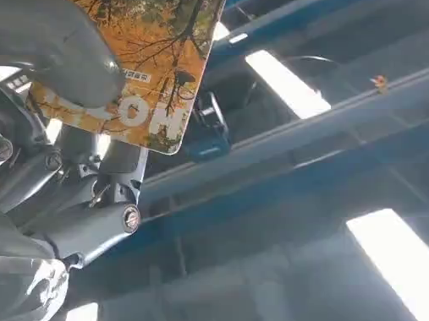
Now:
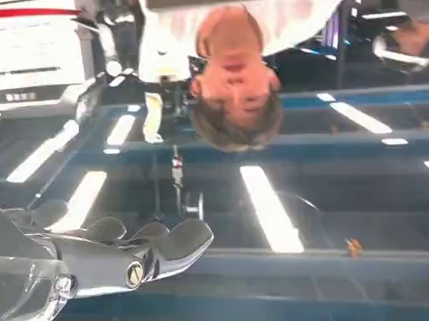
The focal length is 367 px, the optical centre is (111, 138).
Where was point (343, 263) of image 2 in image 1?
[373, 103]
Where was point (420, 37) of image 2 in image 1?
out of view
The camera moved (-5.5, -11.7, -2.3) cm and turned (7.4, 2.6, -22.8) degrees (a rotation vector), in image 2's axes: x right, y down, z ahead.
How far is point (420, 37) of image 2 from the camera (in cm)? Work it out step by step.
Match in image 1: out of view, so can't triangulate
Depth by eye ≈ 192.0 cm
